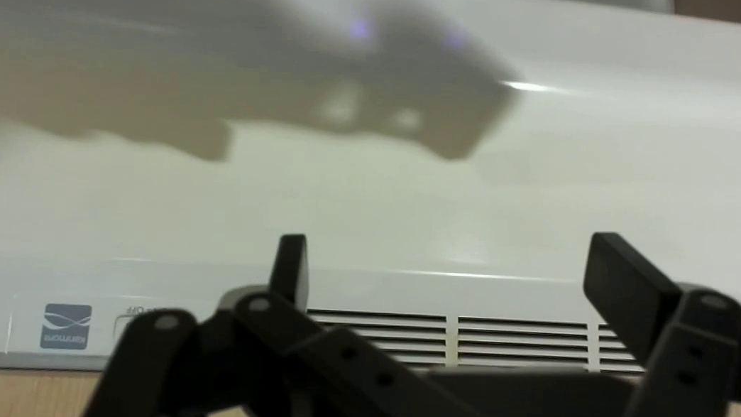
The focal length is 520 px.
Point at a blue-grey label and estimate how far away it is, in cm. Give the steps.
Location: (67, 318)
Edge pixels: (42, 325), (88, 327)
Apparent size = sqrt((88 - 42)^2 + (327 - 325)^2) = 46 px
Real size ≈ 2.3 cm
Distance = focal length * real size / apparent size = 520 * 2.3 / 46 = 26.0 cm
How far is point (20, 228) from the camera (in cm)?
26.8
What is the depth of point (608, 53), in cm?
19.6
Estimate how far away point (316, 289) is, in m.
0.296
